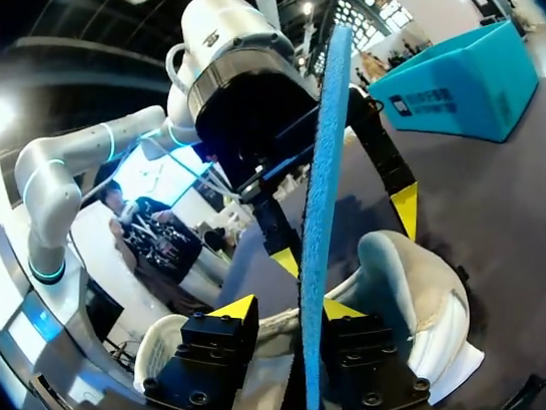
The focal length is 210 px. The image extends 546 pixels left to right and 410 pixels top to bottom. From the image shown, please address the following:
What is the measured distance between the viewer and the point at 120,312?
1.902 metres

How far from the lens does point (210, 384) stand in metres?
0.047

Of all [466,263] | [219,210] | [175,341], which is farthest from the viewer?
[219,210]

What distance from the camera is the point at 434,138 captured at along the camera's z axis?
0.308 m

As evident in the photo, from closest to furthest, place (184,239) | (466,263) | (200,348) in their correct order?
(200,348) < (466,263) < (184,239)

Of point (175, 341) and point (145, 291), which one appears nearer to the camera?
point (175, 341)

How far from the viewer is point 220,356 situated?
62mm

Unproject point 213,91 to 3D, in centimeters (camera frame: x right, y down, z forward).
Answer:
(-3.1, -5.9, 9.6)

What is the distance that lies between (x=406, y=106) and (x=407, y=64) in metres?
0.219

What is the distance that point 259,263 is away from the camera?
49.4 centimetres

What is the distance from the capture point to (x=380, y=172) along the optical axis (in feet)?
0.407

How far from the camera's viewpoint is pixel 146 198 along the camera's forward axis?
1.518 meters

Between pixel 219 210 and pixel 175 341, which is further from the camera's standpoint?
pixel 219 210

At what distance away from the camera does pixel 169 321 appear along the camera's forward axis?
0.092m

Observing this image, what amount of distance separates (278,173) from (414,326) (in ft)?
0.486

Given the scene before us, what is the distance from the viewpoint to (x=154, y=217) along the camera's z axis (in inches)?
57.81

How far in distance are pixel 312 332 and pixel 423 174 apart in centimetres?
31.7

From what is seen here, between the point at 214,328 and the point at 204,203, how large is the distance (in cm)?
486.2

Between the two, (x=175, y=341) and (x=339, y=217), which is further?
(x=339, y=217)

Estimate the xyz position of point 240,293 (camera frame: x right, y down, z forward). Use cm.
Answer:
(-7.4, 19.5, 43.8)

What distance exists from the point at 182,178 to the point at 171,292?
68.49 inches

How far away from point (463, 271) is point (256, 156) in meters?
0.211

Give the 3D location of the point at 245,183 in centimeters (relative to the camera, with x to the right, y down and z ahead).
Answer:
(-2.5, -1.9, 19.0)
